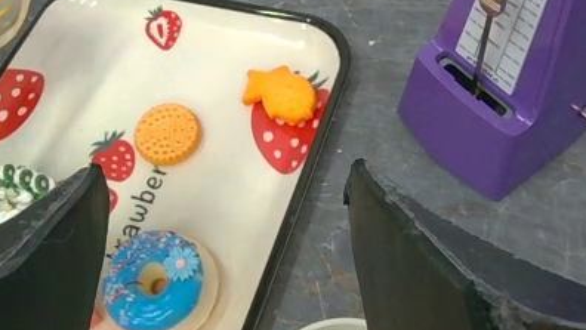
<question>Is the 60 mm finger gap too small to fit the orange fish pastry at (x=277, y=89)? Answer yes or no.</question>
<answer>No</answer>
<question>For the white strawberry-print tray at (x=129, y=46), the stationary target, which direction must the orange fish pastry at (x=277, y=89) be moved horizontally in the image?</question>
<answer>left</answer>
